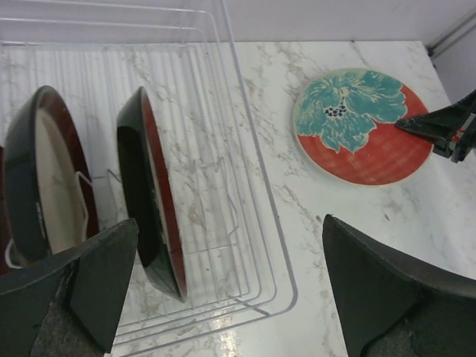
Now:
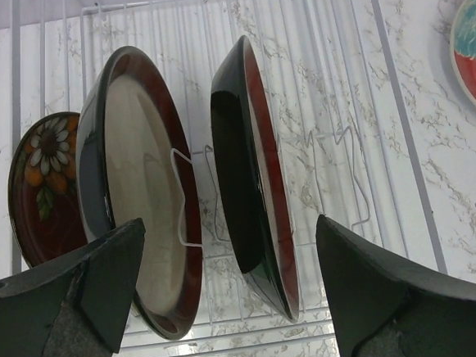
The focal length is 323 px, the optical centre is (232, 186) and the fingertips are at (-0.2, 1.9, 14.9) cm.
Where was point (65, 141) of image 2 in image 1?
out of view
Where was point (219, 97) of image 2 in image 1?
[123, 131]
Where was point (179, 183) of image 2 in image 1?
[83, 202]
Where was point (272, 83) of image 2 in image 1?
[164, 121]
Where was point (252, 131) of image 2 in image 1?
[149, 160]
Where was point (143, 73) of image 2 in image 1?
[55, 108]
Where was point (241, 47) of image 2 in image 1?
[141, 97]
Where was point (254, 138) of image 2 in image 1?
[150, 166]
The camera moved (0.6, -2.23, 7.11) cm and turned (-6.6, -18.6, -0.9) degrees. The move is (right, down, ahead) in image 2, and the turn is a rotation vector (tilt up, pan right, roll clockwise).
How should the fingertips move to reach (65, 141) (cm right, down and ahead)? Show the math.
Same point in image 1: out of view, so can't triangulate
Depth by eye ≈ 25.2 cm
Right of the camera ≈ -13.2 cm
Down from the camera ≈ -3.5 cm
From the fingertips = (right, down, depth) − fingertips = (-13.2, -3.5, 25.2) − (-0.2, 1.9, 14.9) = (-13.0, -5.4, 10.3) cm
Between the fingers? no
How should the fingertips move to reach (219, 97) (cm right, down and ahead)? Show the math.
Same point in image 1: (123, 131)
Lens distortion: small, but the parallax is too slight for a reliable depth
Depth by eye ≈ 17.0 cm
Right of the camera = (x − centre x) × depth / focal length = (219 − 232) × 17.0 / 323 = -0.7 cm
Down from the camera = (y − centre y) × depth / focal length = (97 − 186) × 17.0 / 323 = -4.7 cm
From the fingertips = (right, down, depth) − fingertips = (-0.7, -4.7, 17.0) − (-0.2, 1.9, 14.9) = (-0.5, -6.6, 2.1) cm
Between the fingers? no
